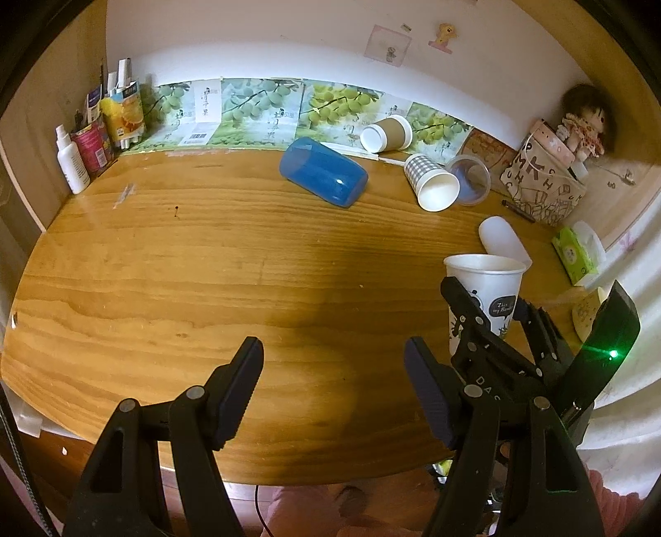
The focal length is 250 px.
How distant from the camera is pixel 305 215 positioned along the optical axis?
307 millimetres

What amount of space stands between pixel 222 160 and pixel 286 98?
17.9cm

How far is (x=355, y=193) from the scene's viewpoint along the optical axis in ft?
1.017

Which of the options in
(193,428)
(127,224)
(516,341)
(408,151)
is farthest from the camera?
(408,151)

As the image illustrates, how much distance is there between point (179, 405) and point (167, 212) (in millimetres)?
289

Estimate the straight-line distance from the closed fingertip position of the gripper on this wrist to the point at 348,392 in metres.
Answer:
0.104

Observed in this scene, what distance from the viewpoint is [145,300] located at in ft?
0.680

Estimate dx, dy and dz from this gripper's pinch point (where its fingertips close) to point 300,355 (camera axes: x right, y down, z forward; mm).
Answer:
(-27, 36, 87)

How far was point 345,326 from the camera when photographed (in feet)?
0.791

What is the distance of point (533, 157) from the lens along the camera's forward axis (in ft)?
1.294

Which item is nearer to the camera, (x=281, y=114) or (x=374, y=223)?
(x=374, y=223)

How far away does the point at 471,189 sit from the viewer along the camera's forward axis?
0.386 m

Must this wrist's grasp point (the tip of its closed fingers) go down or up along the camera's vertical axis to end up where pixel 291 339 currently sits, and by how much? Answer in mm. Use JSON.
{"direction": "down", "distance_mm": 23}

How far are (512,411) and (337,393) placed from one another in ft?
0.530

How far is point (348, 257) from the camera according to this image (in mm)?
285

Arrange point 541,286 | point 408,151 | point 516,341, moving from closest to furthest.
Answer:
point 516,341, point 541,286, point 408,151

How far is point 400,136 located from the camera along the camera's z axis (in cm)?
40.0

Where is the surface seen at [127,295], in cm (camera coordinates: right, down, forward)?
(-21.5, 2.1, 20.4)

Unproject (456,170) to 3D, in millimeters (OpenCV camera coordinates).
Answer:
(229, -193, 394)

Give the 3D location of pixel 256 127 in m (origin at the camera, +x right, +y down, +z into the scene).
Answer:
(-0.142, -0.284, 0.409)

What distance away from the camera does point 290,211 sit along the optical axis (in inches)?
12.06

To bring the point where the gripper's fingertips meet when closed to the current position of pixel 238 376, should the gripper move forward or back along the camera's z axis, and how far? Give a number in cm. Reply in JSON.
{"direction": "back", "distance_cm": 4.8}

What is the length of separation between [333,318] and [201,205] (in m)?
0.216

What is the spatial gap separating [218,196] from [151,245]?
0.109m

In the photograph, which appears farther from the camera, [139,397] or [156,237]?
[156,237]

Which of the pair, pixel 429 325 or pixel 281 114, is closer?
pixel 429 325

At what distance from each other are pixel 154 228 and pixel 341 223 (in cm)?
23.7
